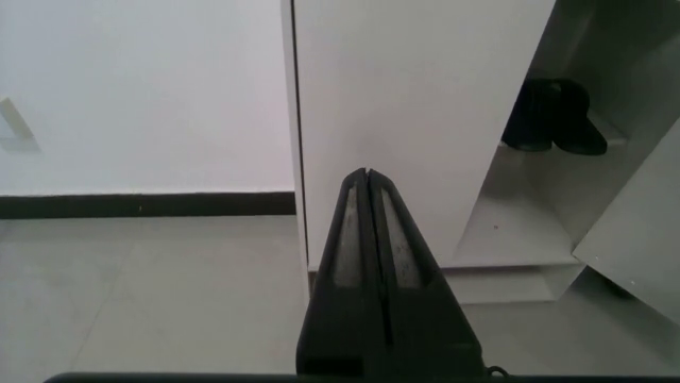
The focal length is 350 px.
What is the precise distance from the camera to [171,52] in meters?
0.66

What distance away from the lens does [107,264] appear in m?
0.82

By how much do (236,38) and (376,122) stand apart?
378mm

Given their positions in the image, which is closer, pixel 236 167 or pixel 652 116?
pixel 652 116

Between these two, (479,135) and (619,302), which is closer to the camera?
(479,135)

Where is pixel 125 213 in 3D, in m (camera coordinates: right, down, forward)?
(-0.554, 0.043, 0.904)

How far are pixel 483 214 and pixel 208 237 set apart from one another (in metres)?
0.66

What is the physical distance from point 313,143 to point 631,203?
1.745 feet

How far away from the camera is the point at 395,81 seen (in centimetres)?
40.3

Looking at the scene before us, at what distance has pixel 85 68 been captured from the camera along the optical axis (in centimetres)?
67.3

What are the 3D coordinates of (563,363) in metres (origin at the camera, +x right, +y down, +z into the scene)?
(0.458, 0.338, 0.702)

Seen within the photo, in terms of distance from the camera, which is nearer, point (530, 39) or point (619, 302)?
point (530, 39)

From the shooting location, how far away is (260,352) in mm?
699

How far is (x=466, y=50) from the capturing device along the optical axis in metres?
0.38

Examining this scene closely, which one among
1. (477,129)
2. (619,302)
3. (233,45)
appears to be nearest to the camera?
(477,129)

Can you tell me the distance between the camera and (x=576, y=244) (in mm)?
702

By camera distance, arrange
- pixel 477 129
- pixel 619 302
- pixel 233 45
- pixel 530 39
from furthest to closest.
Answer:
pixel 619 302 > pixel 233 45 > pixel 477 129 > pixel 530 39

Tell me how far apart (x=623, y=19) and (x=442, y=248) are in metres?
0.50

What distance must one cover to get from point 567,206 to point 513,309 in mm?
253

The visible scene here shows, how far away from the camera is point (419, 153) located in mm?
477

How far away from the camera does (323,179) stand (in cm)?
49.1

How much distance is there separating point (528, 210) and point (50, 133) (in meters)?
1.07

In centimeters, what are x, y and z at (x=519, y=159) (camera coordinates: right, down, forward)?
(46.2, -9.6, 88.8)
